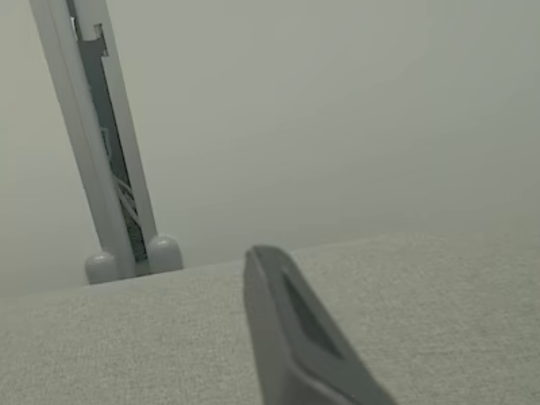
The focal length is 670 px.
1. Can you tell how far the surface at (342, 247) is from the camera (cm)? No need to be exact.
The distance between the lens and the surface at (342, 247) is 50 cm.
2. is the camera less than 100 cm away from the surface at (434, 95)
(Y/N)
Y
3. Quick check: how far is the surface at (112, 122) from the surface at (342, 247) (cm)? No need to be exact.
The distance separating the surface at (112, 122) and the surface at (342, 247) is roughly 34 cm.
4. Estimate the camera's range to the surface at (31, 185). Use cm. No need to be exact.
The distance from the camera to the surface at (31, 185) is 71 cm.
5. In this picture, how far from the camera is the surface at (328, 49) (cm)? No need to be exact.
The distance between the lens and the surface at (328, 49) is 72 cm.
